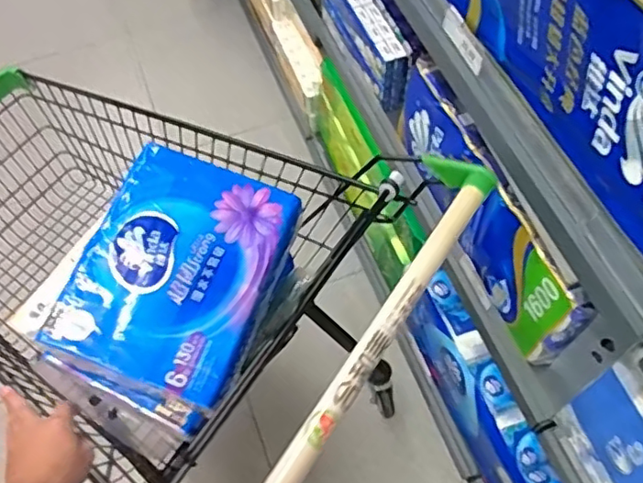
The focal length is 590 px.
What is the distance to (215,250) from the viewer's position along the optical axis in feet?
2.253

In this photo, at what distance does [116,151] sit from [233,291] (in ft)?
1.842

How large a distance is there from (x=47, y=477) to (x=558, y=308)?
2.147ft

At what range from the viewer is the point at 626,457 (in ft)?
2.447

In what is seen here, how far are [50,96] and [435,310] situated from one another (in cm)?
85.2

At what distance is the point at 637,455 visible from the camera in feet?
2.360

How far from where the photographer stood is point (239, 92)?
2.422 meters

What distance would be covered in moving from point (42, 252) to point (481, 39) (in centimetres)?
94.7

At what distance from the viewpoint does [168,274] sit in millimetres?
670

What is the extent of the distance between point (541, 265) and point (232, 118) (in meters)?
1.794

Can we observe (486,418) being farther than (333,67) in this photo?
No

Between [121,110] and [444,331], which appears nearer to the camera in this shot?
[121,110]

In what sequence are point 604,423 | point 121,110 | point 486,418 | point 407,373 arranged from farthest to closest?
1. point 407,373
2. point 486,418
3. point 121,110
4. point 604,423

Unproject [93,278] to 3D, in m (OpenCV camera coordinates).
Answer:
(-0.254, 0.041, 0.659)

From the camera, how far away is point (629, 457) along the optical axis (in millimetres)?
735

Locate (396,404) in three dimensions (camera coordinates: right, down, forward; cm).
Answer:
(17.7, 38.3, 138.9)

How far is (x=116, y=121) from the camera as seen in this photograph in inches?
39.01

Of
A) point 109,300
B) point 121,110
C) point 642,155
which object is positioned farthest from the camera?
point 121,110

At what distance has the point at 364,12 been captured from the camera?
118.6 cm

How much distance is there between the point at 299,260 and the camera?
98.8 cm

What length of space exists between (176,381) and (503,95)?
52.6 centimetres

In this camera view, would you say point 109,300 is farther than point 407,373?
No

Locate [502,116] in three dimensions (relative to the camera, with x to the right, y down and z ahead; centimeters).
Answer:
(23.5, -16.3, 76.8)
